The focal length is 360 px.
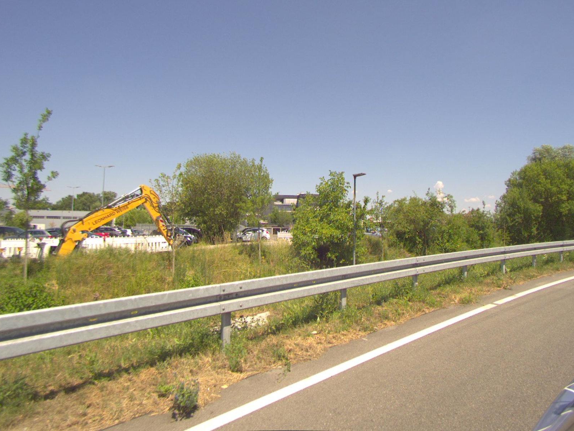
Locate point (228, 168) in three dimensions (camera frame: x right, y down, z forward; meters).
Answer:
(-5.78, -4.53, 35.36)

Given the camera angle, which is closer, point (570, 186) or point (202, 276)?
point (202, 276)

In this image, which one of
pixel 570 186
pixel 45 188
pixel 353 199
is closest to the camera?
pixel 45 188

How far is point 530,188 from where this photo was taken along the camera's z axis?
35.9 meters

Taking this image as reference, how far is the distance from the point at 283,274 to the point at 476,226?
70.8 ft

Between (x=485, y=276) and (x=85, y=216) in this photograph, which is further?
(x=85, y=216)

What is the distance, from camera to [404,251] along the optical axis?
2246cm

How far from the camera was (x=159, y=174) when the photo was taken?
1306 centimetres

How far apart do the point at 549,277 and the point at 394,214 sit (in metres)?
12.2

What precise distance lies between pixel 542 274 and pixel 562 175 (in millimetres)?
34573

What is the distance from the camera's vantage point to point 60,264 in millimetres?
10437

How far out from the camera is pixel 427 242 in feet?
77.8

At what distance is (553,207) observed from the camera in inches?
1351

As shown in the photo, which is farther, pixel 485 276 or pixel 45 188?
pixel 45 188

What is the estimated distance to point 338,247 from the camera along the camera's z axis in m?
16.9

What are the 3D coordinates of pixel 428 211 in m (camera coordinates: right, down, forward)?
(9.28, -0.27, 23.31)

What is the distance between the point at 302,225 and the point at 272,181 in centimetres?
1670

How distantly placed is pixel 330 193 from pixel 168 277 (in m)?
8.75

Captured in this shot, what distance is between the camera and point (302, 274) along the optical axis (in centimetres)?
1530

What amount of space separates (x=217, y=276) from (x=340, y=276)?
6496 mm

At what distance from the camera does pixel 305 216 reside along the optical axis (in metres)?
16.8

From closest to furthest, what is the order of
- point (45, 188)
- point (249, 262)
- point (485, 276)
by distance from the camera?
point (485, 276)
point (45, 188)
point (249, 262)

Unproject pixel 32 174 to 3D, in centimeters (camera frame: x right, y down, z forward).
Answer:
(-727, -113, 1020)
